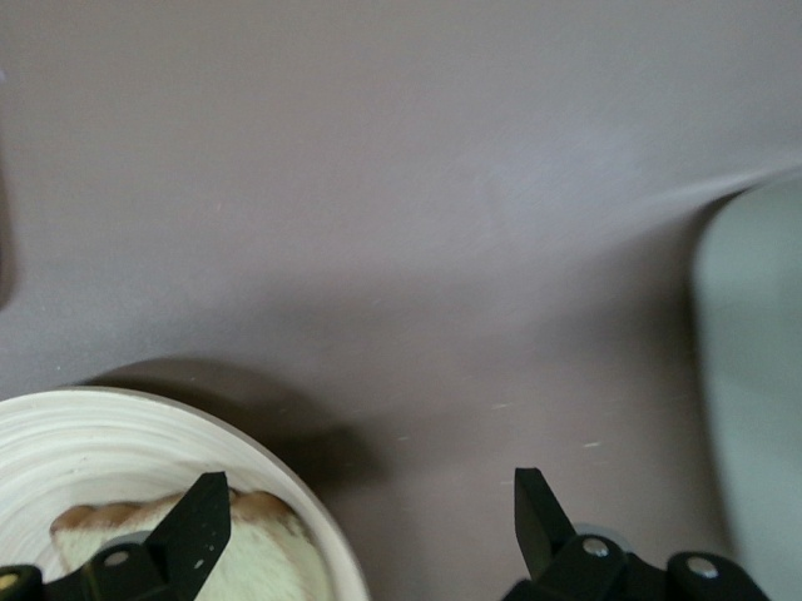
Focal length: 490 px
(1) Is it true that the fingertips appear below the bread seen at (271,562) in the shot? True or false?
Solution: False
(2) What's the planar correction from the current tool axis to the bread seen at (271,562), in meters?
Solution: Left by 0.057 meters, then down by 0.083 meters
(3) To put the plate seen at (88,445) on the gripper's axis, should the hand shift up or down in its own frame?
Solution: Down
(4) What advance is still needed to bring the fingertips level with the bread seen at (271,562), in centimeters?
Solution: 7.5 centimeters
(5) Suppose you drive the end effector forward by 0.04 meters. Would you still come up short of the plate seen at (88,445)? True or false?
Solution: True
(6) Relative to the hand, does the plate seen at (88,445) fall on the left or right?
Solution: Left
